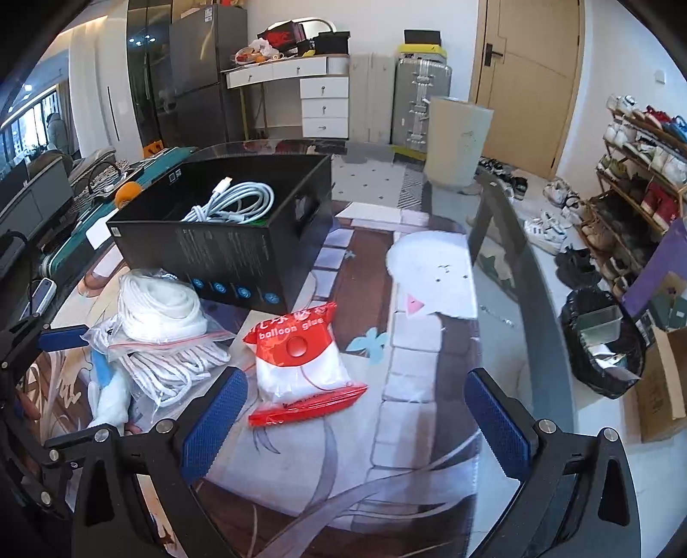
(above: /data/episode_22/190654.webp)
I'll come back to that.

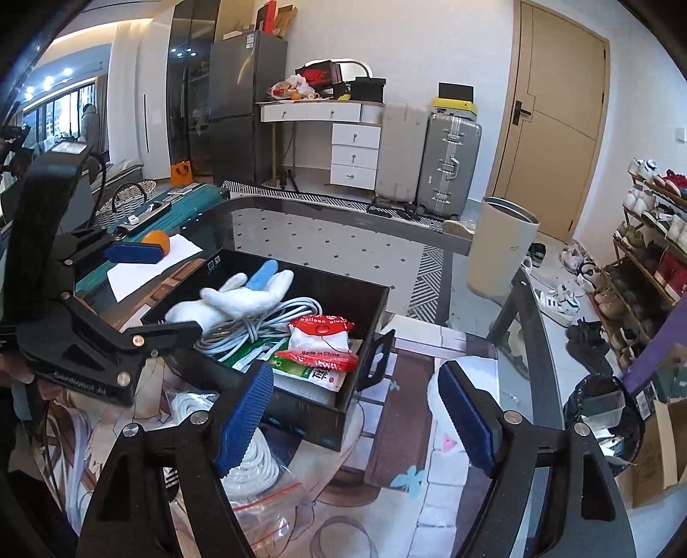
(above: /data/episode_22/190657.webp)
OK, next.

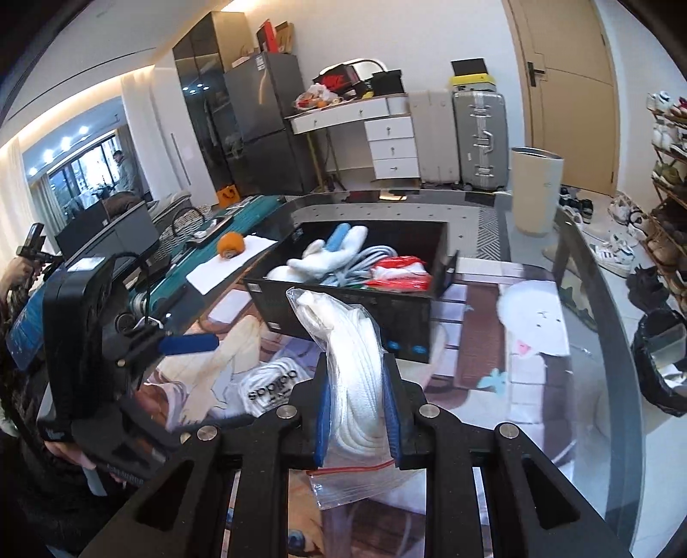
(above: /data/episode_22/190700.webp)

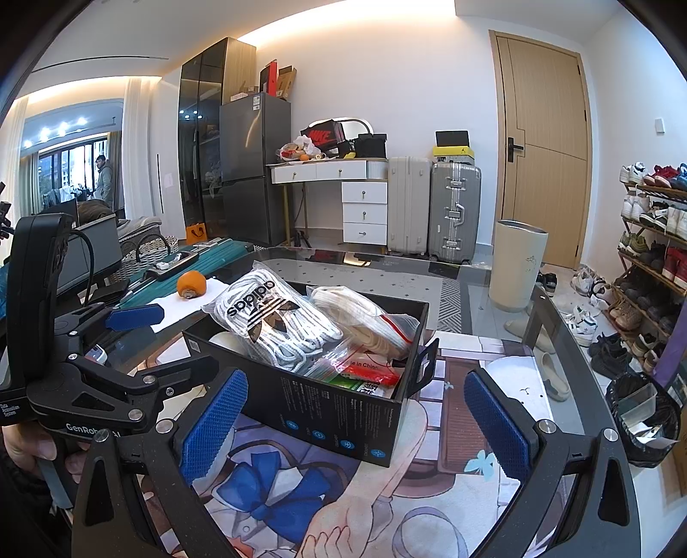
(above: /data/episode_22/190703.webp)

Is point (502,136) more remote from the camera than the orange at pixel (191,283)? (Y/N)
Y
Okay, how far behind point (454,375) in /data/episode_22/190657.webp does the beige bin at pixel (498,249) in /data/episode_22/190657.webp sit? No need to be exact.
8 inches
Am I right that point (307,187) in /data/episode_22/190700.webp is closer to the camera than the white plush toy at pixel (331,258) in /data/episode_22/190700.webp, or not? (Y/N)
N
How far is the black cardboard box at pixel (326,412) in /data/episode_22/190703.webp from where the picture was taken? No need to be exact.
6 inches
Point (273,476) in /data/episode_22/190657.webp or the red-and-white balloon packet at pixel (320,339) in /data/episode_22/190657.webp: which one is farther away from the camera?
the red-and-white balloon packet at pixel (320,339) in /data/episode_22/190657.webp
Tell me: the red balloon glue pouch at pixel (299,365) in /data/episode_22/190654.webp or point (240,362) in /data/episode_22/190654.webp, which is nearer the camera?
the red balloon glue pouch at pixel (299,365) in /data/episode_22/190654.webp
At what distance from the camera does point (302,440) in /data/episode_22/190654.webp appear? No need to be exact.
5 inches
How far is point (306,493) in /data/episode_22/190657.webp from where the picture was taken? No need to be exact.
6 inches
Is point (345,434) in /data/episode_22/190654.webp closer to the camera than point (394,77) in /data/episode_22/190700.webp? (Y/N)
Y
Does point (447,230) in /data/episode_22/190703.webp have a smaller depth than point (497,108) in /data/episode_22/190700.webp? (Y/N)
N
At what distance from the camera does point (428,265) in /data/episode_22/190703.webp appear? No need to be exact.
21 inches
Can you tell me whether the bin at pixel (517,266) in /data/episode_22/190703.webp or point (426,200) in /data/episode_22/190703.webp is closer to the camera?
the bin at pixel (517,266) in /data/episode_22/190703.webp
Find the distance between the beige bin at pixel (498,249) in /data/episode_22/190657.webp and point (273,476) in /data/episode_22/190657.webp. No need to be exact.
13 inches
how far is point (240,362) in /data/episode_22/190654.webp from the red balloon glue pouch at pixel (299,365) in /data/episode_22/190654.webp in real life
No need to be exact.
2 inches
